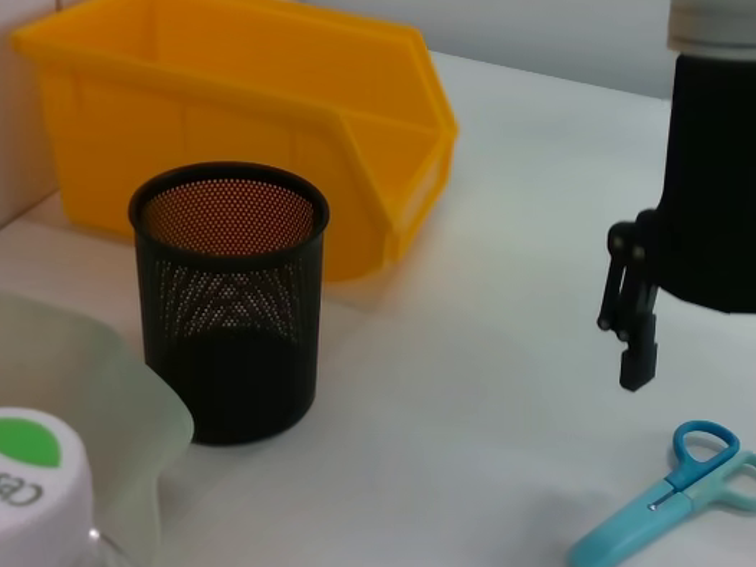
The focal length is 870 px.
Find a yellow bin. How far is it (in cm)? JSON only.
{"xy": [240, 98], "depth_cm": 44.4}
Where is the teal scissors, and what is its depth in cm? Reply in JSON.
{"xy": [670, 501], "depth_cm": 39.4}
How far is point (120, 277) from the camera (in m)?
0.497
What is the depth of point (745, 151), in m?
0.290
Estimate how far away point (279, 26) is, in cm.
55.8
